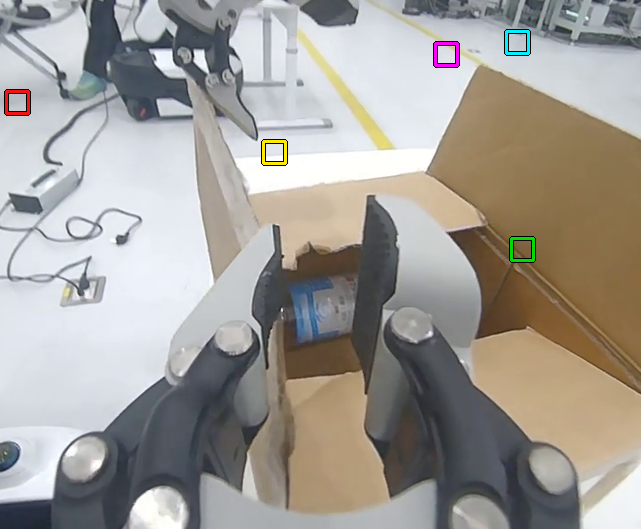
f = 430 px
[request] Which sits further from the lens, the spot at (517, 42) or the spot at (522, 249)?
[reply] It's the spot at (517, 42).
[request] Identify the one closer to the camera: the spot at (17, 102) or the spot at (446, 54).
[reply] The spot at (17, 102) is nearer.
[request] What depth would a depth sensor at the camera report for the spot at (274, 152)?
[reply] Depth: 2.08 metres.
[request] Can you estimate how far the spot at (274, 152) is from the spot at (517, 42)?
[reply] I'd say 3.51 metres.
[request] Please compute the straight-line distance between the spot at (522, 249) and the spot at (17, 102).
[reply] 2.76 metres
